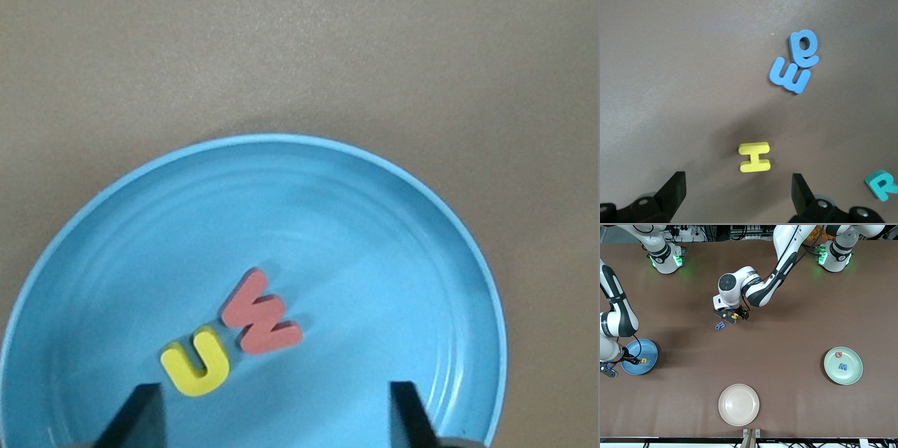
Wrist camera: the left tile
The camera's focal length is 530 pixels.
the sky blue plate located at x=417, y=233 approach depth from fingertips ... 6cm
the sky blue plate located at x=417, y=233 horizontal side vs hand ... right
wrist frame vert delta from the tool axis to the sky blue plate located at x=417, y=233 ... up by 4cm
